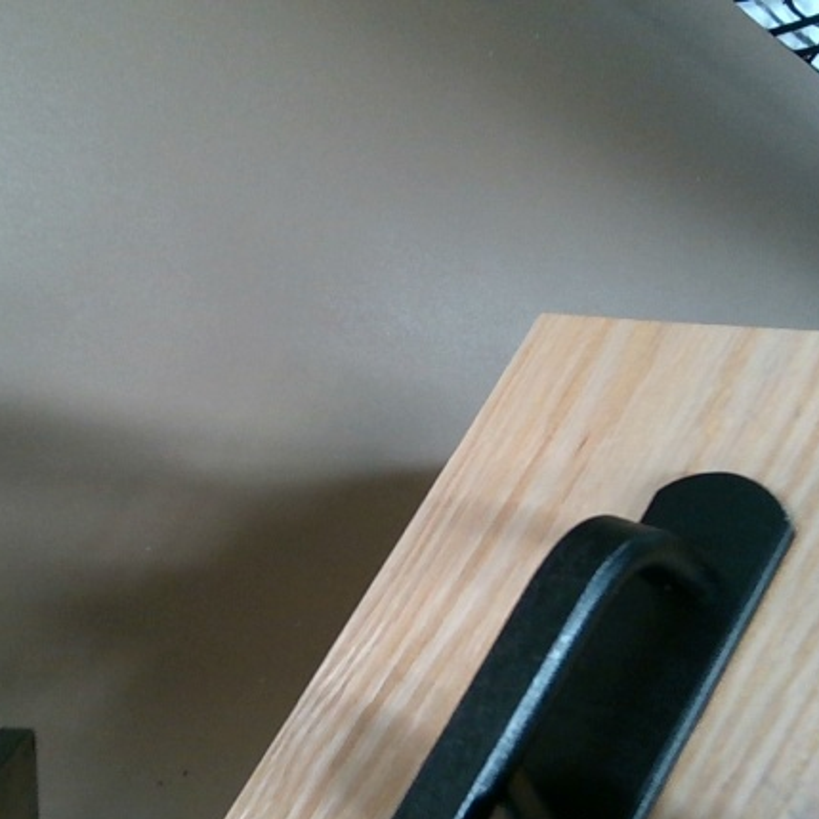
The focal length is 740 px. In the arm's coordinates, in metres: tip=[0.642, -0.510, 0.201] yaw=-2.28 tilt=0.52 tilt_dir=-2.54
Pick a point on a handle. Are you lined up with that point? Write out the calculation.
Handle: pixel (546, 690)
Spot straight below the gripper: (248, 705)
Error right in the image ≈ 0.031 m
Error up in the image ≈ 0.025 m
Image right, in the arm's axes = (cos(yaw), sin(yaw)) = (cos(-2.28), sin(-2.28)) = (-0.651, -0.759)
Image up, in the arm's axes = (-sin(yaw), cos(yaw)) = (0.759, -0.651)
Move = error right · image right + error up · image up = 0.031 · (-0.651, -0.759) + 0.025 · (0.759, -0.651) = (-0.001, -0.040) m
New position = tip + move = (0.642, -0.510) + (-0.001, -0.040) = (0.641, -0.550) m
Length of the move = √((-0.001)² + (-0.040)²) = 0.040 m
Lined up (within 0.02 m)? 0.040 ≥ 0.02, so no
